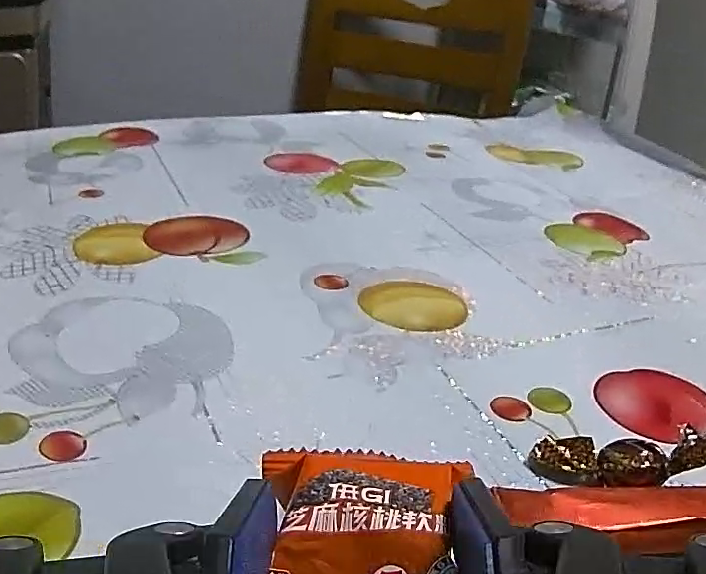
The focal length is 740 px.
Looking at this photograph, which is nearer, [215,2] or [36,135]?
[36,135]

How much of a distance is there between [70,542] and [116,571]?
0.14m

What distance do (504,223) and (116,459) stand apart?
1.046 feet

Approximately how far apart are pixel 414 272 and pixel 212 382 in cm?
14.9

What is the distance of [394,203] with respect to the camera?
1.640 ft

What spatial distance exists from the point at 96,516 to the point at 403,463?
118 mm

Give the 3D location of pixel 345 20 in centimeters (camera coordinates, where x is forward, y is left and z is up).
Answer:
(145.1, 1.8, 54.4)

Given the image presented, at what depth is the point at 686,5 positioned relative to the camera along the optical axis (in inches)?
97.35

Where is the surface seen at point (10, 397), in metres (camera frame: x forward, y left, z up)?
(0.270, 0.136, -0.042)

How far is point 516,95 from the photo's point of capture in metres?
1.49

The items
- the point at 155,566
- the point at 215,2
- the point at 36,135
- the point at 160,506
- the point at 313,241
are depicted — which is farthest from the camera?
the point at 215,2

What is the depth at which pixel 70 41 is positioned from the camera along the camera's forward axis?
1304 millimetres

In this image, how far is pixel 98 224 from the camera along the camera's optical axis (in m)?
0.43

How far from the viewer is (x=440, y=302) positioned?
14.66 inches

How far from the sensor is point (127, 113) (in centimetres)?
140.6

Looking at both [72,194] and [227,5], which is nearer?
[72,194]

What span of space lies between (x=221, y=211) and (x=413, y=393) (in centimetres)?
21.5

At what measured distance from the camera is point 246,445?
26.1 centimetres

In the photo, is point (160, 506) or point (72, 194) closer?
point (160, 506)

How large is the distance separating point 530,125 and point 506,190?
240 mm

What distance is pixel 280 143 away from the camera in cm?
60.9

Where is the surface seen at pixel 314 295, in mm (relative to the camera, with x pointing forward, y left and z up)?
(370, 19, -4)

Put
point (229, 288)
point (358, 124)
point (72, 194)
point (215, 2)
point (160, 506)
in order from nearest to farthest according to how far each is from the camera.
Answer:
point (160, 506), point (229, 288), point (72, 194), point (358, 124), point (215, 2)
